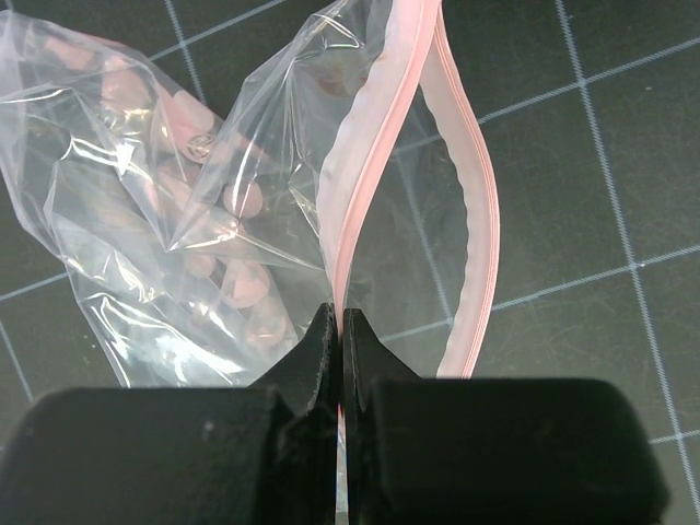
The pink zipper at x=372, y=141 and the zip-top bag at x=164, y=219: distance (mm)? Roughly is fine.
191
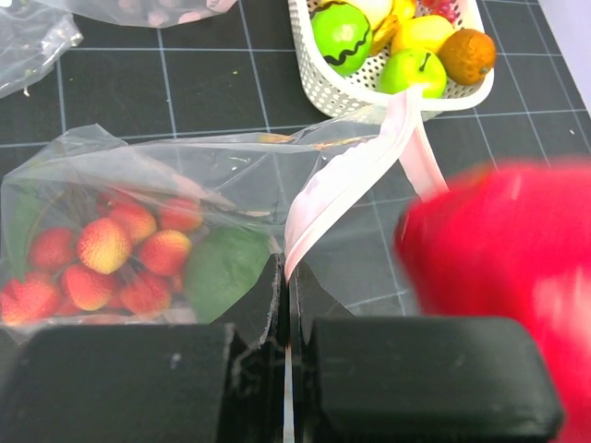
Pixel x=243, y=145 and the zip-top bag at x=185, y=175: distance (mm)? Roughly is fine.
76
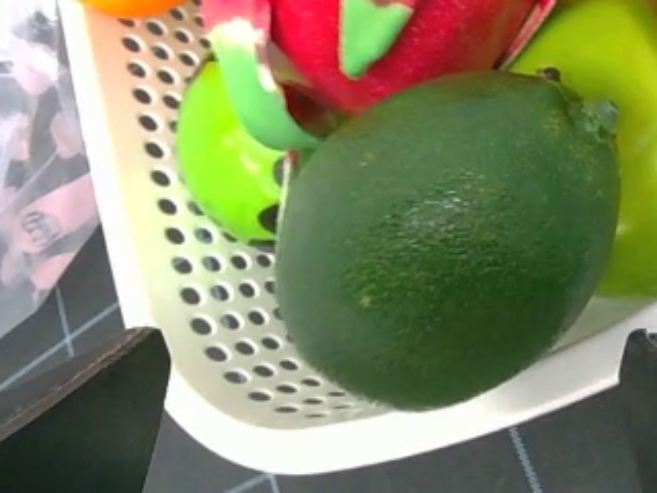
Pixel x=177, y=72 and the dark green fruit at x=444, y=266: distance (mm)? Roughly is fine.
202
